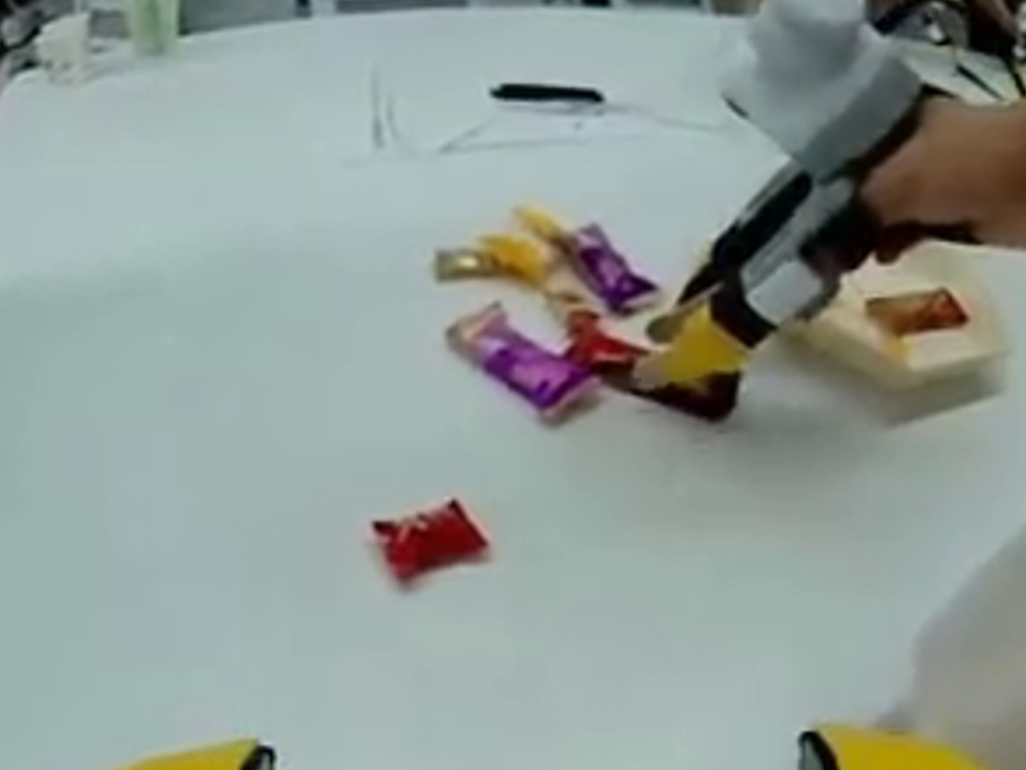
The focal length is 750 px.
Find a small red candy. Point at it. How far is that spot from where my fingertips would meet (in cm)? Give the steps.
Where the fingertips would meet: pixel (509, 685), depth ≈ 12.4 cm
Small red candy: pixel (425, 540), depth ≈ 30.3 cm
Ahead = object depth − fingertip depth = 30.3 − 12.4 = 17.9 cm
Right of the fingertips ≈ -3.8 cm
Down from the fingertips ≈ 0.8 cm
Straight-line distance = √(ahead² + right² + down²) = √(17.9² + (-3.8)² + 0.8²) = 18.3 cm
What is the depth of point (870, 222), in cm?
28.0
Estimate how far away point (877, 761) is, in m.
0.090
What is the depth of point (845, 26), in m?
0.240
